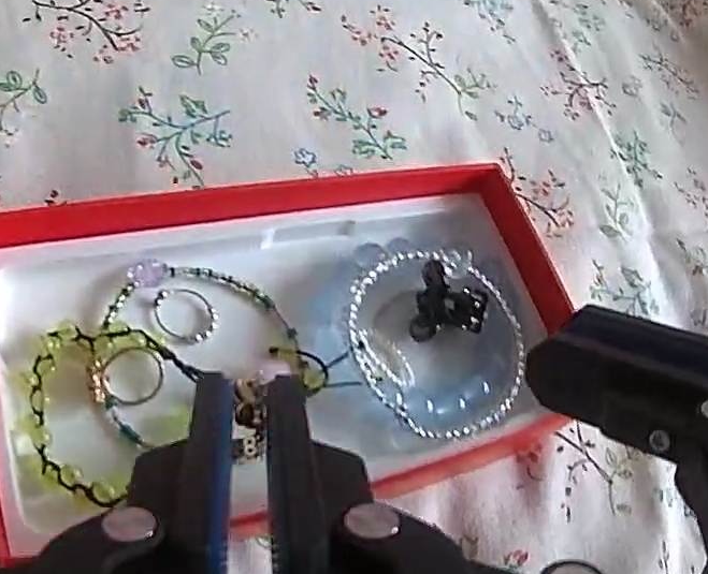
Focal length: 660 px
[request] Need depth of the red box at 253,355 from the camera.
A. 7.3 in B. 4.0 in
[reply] A
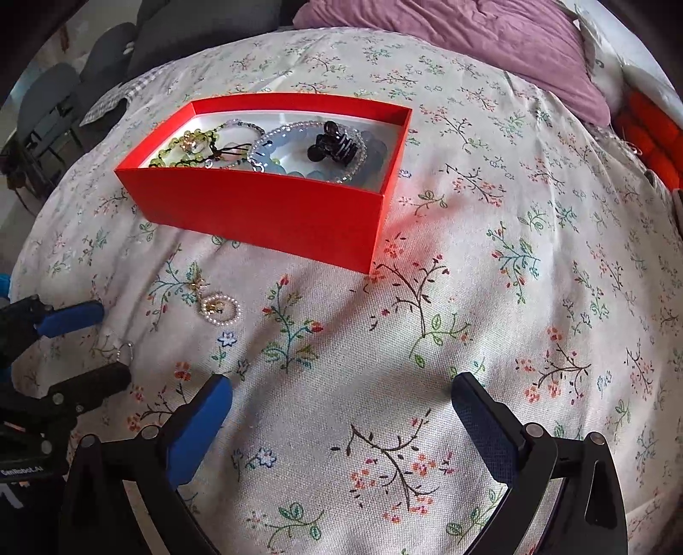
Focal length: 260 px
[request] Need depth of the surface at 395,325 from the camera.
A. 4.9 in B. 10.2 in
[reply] A
